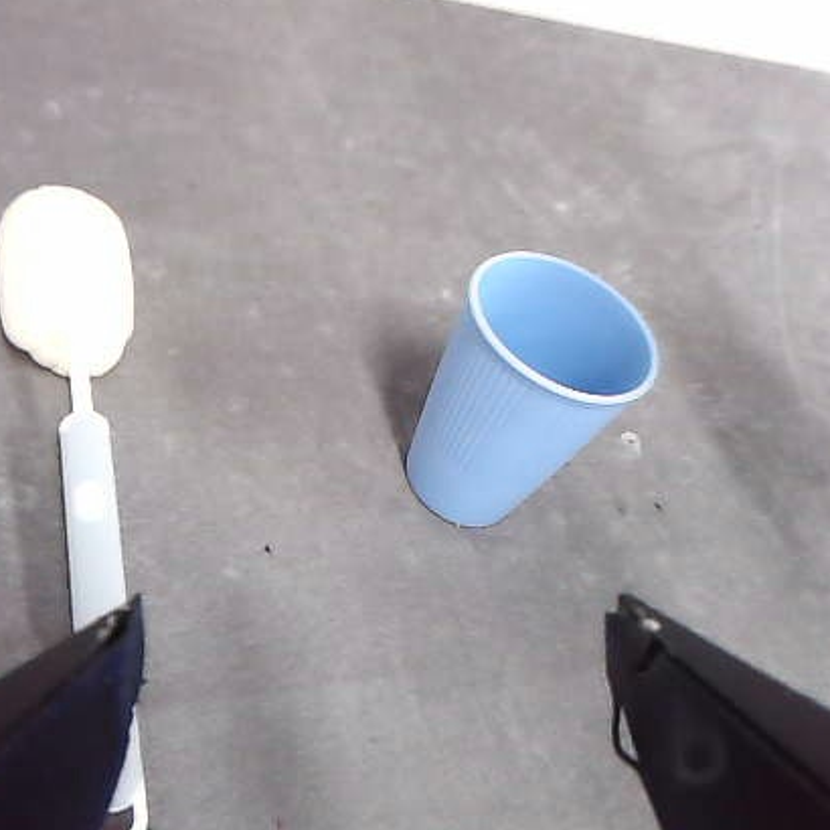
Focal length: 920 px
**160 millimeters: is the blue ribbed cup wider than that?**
no

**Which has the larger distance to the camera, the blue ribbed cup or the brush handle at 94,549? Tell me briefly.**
The blue ribbed cup sits farther back.

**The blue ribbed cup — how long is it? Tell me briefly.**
Probably 119 millimeters.

